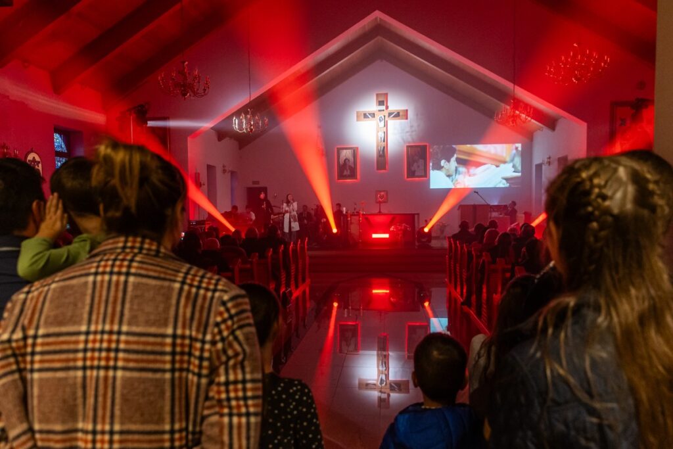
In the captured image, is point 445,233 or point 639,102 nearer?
point 639,102

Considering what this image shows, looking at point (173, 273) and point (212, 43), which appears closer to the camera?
point (173, 273)

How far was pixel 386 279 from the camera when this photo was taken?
32.6 feet

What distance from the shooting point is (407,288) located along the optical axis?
28.9ft

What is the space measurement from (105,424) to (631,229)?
1.04 meters

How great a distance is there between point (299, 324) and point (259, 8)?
24.6 feet

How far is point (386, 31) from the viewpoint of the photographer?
43.9 feet

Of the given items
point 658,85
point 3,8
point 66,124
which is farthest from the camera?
point 66,124

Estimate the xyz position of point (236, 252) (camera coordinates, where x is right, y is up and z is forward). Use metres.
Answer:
(-1.27, -0.36, 6.46)

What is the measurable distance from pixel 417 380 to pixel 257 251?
5680mm

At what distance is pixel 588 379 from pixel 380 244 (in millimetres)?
13217

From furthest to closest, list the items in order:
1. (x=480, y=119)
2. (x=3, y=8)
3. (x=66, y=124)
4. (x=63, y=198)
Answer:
(x=480, y=119) → (x=66, y=124) → (x=3, y=8) → (x=63, y=198)

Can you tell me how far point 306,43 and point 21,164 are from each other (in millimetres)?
9779

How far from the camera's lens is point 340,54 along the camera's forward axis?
1336 centimetres

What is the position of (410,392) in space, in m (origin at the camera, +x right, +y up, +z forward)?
(0.58, -1.32, 3.98)

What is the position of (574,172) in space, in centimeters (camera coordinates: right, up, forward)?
(44, 10, 94)

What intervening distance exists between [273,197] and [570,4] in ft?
32.9

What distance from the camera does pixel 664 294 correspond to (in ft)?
3.04

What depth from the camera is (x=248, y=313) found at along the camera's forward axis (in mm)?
1040

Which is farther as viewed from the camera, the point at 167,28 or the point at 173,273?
the point at 167,28

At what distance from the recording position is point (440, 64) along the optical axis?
1330cm

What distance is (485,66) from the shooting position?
1062 cm

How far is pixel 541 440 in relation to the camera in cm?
87
